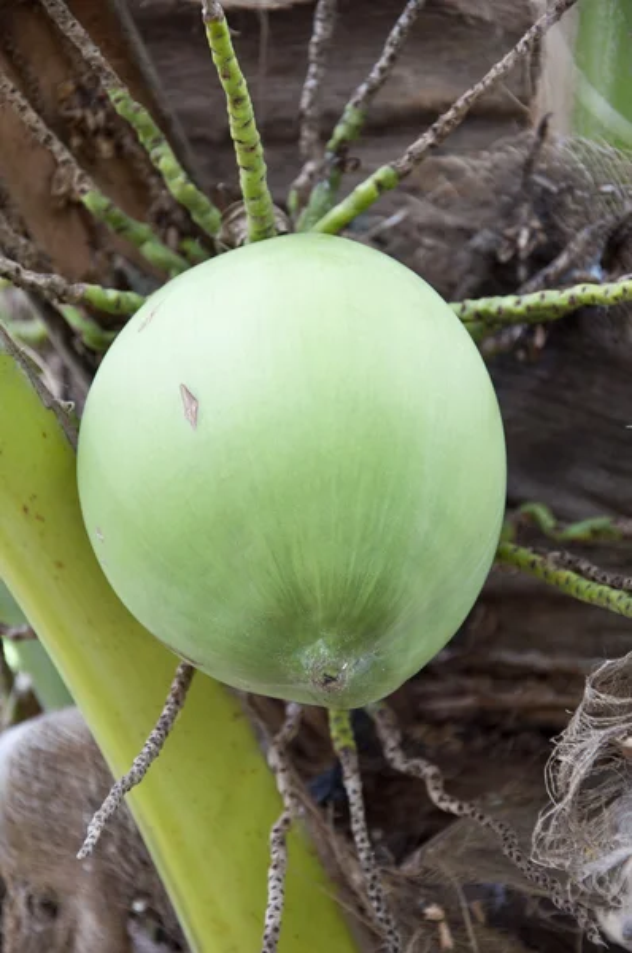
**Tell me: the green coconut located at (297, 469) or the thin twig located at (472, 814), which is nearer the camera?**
the green coconut

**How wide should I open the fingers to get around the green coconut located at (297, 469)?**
19.7 centimetres

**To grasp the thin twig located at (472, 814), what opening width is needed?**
0.7 centimetres

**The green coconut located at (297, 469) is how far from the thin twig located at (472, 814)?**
24.8 centimetres

